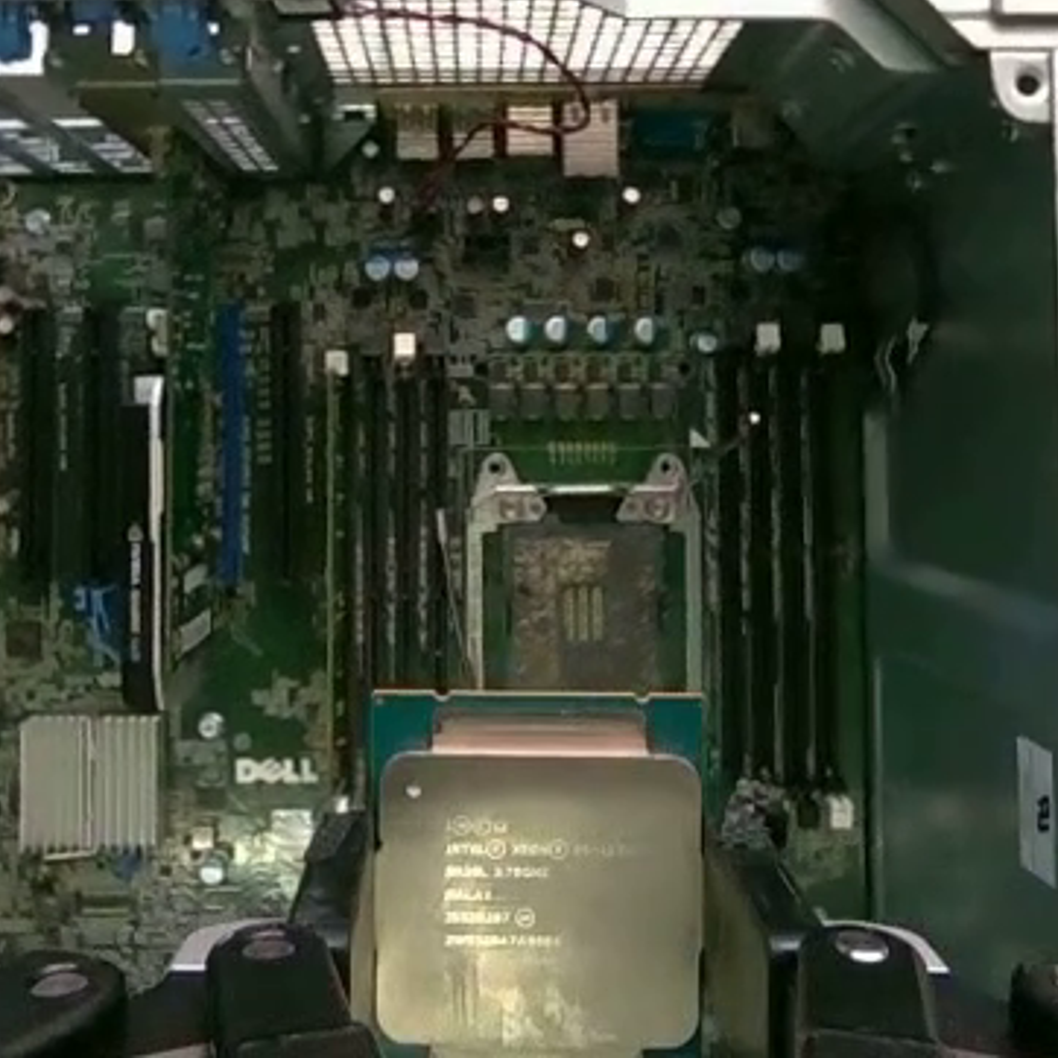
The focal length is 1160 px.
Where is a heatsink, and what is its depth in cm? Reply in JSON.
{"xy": [92, 778], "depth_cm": 36.4}
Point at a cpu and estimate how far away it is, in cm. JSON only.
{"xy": [533, 898], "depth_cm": 15.1}
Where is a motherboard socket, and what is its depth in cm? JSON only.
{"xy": [577, 597], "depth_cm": 37.4}
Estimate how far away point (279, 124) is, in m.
0.321
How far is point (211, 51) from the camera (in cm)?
27.2
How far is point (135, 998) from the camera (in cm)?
10.8
